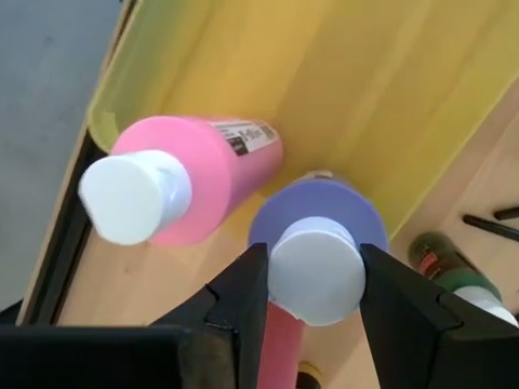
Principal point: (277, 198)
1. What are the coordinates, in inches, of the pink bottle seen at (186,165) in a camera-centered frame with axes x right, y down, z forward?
(-1.2, -0.4, 4.7)
